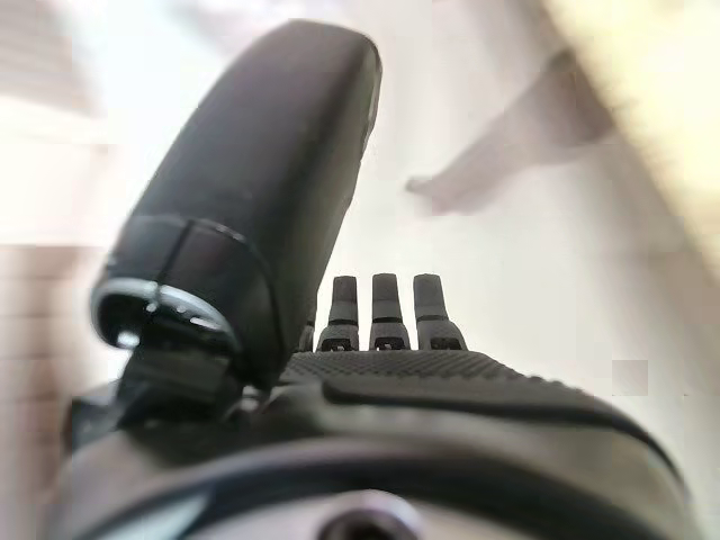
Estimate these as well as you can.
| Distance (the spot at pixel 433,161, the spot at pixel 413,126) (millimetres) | 44 |
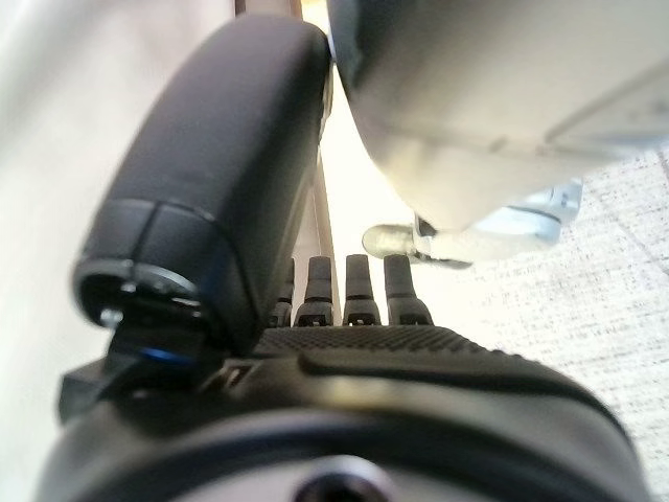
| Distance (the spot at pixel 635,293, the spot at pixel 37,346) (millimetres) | 778 |
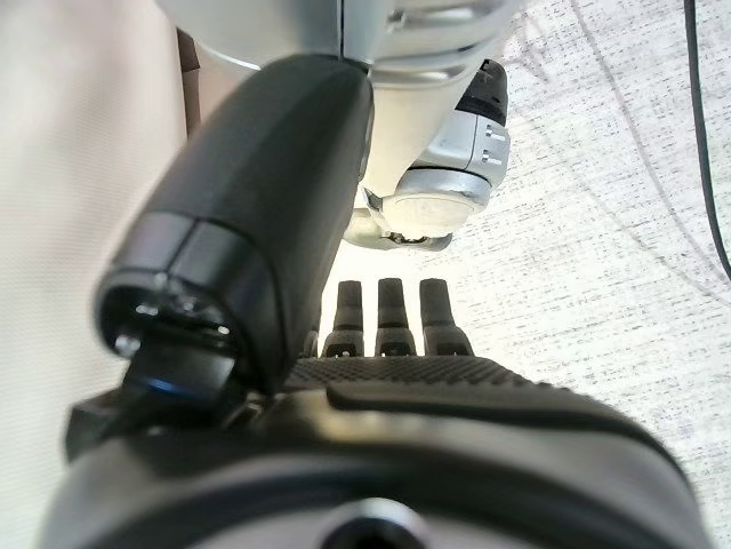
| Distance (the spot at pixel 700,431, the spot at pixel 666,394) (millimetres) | 74 |
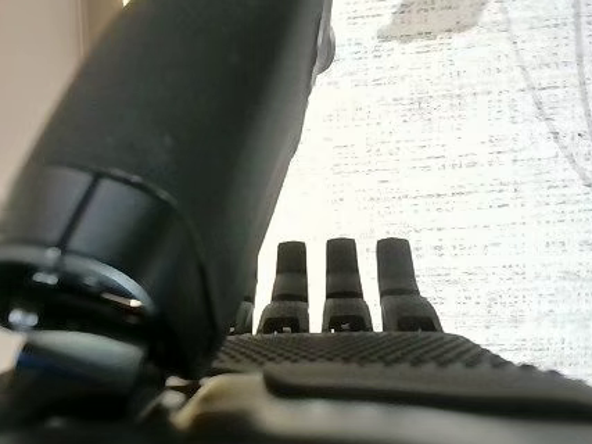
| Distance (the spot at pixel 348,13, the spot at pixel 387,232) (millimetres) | 310 |
